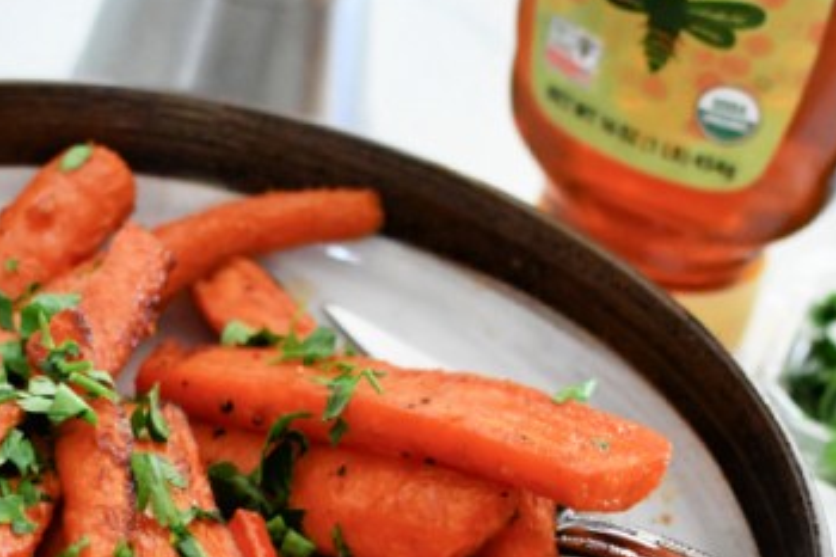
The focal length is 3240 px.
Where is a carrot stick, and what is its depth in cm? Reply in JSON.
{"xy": [423, 421], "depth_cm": 52.5}
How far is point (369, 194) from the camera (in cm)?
59.9
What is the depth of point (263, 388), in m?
0.54
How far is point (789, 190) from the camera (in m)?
0.64
